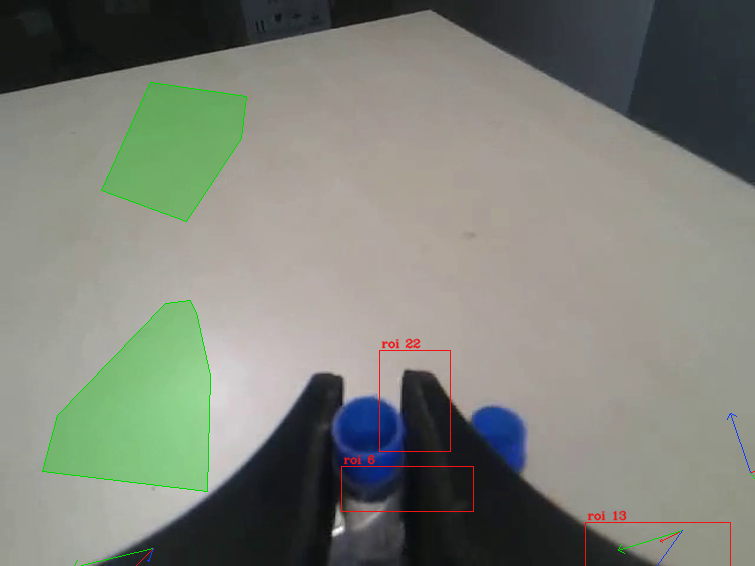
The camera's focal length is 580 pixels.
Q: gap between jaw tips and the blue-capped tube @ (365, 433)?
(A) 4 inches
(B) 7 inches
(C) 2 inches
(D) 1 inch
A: D
